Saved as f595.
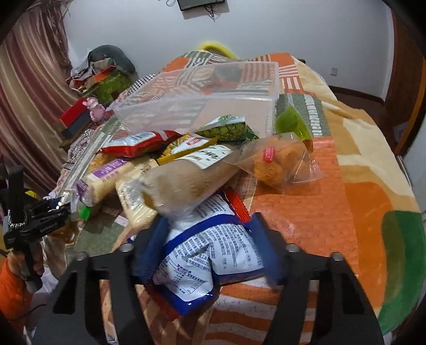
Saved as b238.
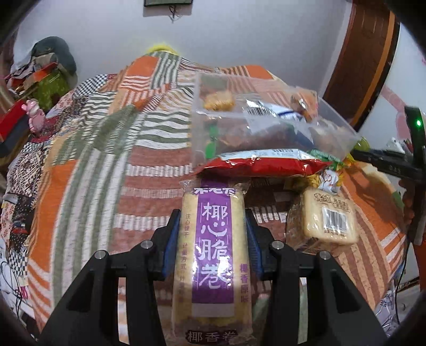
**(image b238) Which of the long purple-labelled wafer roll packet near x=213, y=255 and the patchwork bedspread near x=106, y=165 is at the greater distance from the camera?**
patchwork bedspread

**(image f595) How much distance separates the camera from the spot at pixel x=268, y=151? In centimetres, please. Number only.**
13.8

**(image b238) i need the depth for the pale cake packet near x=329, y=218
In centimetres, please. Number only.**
11.8

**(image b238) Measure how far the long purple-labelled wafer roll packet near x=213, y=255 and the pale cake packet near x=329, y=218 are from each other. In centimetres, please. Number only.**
11.2

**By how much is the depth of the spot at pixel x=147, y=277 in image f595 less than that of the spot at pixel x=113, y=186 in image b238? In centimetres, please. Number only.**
10.9

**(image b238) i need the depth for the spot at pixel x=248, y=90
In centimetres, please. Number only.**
27.0

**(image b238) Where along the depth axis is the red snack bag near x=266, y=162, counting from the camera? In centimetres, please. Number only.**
14.5

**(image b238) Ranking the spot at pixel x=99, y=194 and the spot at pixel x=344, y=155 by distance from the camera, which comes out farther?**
spot at pixel x=344, y=155

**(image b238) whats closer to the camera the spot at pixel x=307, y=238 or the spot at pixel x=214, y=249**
spot at pixel x=214, y=249

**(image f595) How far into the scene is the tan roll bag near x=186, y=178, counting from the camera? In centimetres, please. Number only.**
10.9

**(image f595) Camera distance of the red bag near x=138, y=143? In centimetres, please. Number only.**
17.6

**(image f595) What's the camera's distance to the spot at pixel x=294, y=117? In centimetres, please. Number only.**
16.6

